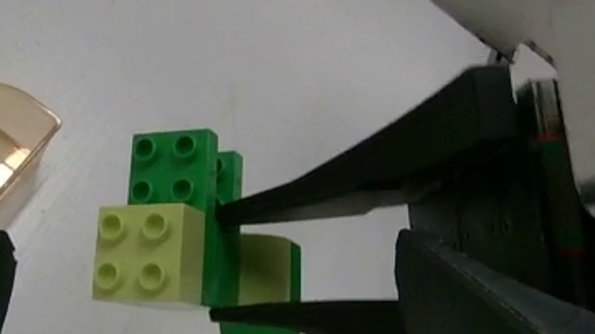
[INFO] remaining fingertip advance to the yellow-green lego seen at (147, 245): 32 mm
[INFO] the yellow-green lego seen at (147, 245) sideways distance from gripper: 19 mm to the left
